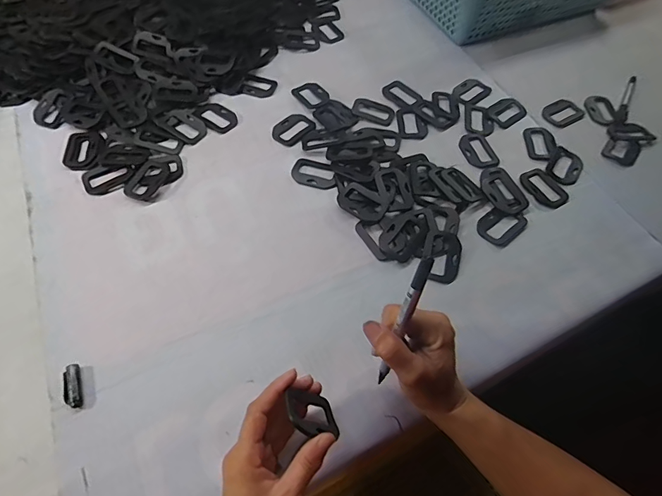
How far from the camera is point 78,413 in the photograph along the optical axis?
0.380 meters

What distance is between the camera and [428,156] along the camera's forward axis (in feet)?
1.846

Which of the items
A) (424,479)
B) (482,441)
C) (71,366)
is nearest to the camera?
(482,441)

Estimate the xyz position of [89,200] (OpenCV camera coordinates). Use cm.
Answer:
(-29.8, -5.9, 50.9)

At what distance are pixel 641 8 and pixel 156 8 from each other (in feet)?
2.771

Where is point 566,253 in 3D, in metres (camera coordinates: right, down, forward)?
(0.278, 0.007, 0.486)

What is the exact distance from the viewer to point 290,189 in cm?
52.9

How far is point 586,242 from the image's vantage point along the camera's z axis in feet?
1.619

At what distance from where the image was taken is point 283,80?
2.107 ft

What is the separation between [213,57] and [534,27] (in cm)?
56.2

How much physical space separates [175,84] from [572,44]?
69.1cm

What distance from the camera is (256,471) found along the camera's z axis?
304 millimetres

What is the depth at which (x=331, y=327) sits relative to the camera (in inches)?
16.75

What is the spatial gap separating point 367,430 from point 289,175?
322mm

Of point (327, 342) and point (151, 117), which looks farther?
point (151, 117)

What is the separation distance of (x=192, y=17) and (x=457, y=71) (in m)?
0.437

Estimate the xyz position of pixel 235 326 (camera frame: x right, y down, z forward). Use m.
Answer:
(-0.099, 0.081, 0.427)

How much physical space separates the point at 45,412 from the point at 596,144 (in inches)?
28.81

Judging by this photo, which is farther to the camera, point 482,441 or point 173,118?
point 173,118

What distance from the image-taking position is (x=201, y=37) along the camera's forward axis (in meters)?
0.643

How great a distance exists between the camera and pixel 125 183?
52.2cm

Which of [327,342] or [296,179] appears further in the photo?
[296,179]

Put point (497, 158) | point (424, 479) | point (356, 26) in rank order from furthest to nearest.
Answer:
point (356, 26)
point (497, 158)
point (424, 479)
